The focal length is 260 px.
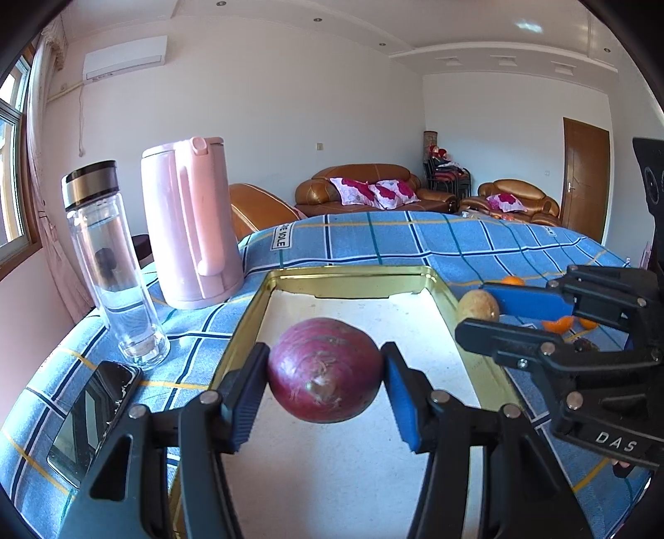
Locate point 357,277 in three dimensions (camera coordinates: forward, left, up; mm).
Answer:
(296, -39, 7)

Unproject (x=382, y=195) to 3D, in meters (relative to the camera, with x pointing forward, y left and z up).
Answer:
(2.534, -0.622, 0.935)

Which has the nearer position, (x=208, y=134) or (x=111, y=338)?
(x=111, y=338)

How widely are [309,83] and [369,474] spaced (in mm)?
3221

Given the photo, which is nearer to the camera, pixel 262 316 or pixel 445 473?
pixel 445 473

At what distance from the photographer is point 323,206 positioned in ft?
7.955

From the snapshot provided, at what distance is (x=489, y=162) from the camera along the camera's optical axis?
3.154 m

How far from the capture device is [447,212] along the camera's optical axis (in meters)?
2.998

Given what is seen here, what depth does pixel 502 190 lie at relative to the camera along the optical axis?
2.900 metres

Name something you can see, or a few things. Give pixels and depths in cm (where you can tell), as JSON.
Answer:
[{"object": "small brownish fruit", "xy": [477, 306], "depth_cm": 11.0}, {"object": "gold-rimmed tray", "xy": [352, 272], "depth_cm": 29.4}, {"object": "clear bottle", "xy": [111, 265]}, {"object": "red onion", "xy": [324, 369], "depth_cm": 8.8}, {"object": "pink kettle", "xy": [188, 224], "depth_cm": 25.8}, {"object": "phone", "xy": [92, 418]}]

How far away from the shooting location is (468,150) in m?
3.348

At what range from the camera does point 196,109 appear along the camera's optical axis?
168.5 centimetres

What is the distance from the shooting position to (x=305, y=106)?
2345mm

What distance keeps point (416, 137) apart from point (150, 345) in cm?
470.6

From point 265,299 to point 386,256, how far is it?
0.683ft

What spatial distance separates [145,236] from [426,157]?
13.900 ft

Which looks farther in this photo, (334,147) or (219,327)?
(334,147)

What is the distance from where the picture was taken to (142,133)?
146.1cm
